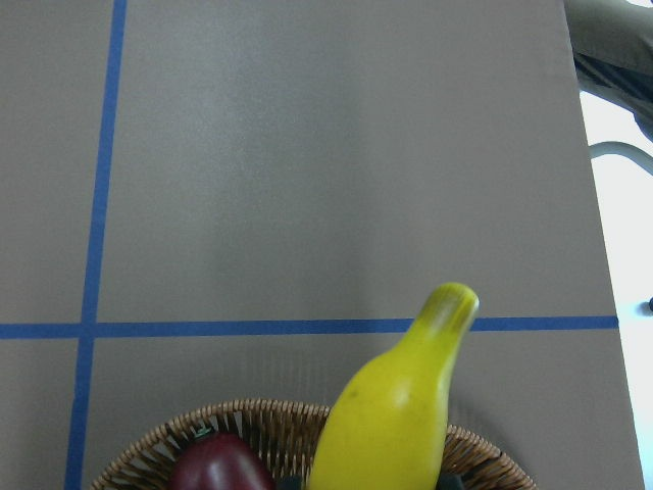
From the camera's viewpoint, the farther of pixel x=421, y=429 and pixel x=541, y=167 is pixel x=541, y=167.
From pixel x=536, y=213 to pixel x=541, y=167 it is 4.2 cm.
The distance between the camera and pixel x=536, y=213 comes out to 39.1 cm.
From the lens, pixel x=289, y=280 is about 35.0 cm away.
From the viewpoint of this photo, pixel x=206, y=110 is 37.2 cm away.
The range from the camera to pixel x=263, y=108 is 37.9 cm.
Taking depth into account, pixel x=206, y=110 and pixel x=263, y=108 are 4.5 cm apart.
